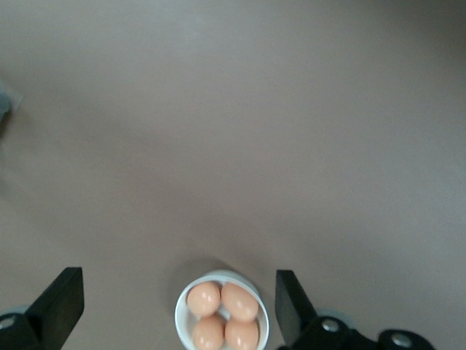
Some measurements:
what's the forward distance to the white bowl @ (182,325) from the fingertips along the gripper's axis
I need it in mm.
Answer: 240 mm
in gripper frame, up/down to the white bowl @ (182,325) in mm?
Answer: Down 189 mm
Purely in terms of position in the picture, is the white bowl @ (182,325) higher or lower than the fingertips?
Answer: Lower
